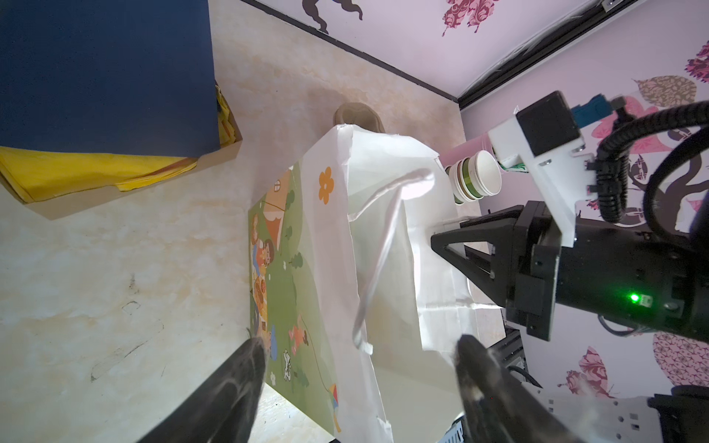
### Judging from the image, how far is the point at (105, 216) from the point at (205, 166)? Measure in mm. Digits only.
119

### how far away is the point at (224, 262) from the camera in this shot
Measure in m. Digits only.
0.346

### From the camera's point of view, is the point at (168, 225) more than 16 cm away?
Yes.

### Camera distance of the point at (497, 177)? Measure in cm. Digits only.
51.3

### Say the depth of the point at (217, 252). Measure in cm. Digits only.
34.4

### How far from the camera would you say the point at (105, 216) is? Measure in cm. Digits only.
28.7

